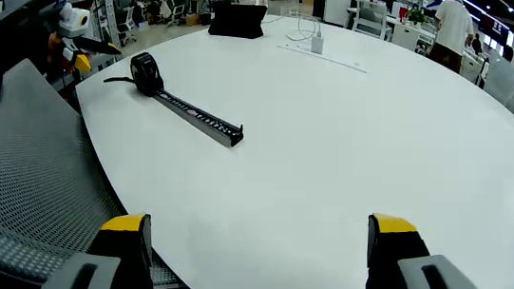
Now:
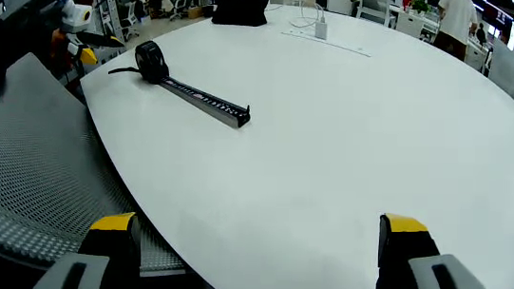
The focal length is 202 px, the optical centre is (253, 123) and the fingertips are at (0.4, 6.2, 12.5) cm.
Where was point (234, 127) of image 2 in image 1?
[227, 146]
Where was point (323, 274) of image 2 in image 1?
[311, 281]
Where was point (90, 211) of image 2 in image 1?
[86, 227]
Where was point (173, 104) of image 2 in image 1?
[167, 118]
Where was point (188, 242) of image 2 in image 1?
[180, 257]
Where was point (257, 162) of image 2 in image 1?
[249, 181]
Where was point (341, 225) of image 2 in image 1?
[331, 237]
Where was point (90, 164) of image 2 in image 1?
[86, 180]
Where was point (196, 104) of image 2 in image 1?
[190, 120]
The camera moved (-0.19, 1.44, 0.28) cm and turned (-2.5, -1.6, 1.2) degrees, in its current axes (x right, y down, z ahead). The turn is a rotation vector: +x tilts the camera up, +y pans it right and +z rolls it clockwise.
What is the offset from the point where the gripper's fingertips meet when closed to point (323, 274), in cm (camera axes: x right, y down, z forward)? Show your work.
In image 1: (311, 281)
Lens distortion: too large to triangulate
Depth by eye ~ 13.2 cm
Right of the camera ~ 6.1 cm
Down from the camera ~ 13.2 cm
From the fingertips = (right, down, depth) - fingertips = (6.1, 13.2, 13.2) - (0.4, 6.2, 12.5) = (5.7, 7.0, 0.7) cm
Is that point where the fingertips would close? no
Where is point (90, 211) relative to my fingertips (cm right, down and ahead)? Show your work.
In image 1: (86, 227)
Lens distortion: too large to triangulate
Depth by eye ~ 15.3 cm
Right of the camera ~ -18.1 cm
Down from the camera ~ 9.8 cm
From the fingertips = (right, down, depth) - fingertips = (-18.1, 9.8, 15.3) - (0.4, 6.2, 12.5) = (-18.5, 3.6, 2.8) cm
Is that point where the fingertips would close? no
